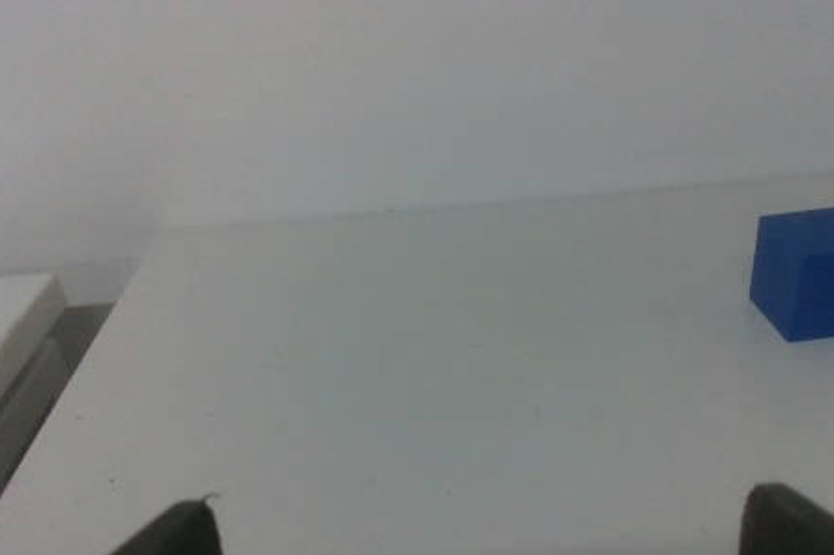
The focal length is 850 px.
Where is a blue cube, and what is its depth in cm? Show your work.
Pixel: (821, 254)
Opposite edges: (816, 211), (831, 336)
Span in the image = √((831 - 816)² + (336 - 211)²) = 126 px
Physical span ≈ 6.5 cm
Depth = focal length · physical span / span in the image = 850 · 6.5 / 126 = 43.8 cm
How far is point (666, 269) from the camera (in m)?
0.512
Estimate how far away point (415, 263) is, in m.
0.540
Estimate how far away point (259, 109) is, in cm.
56.8
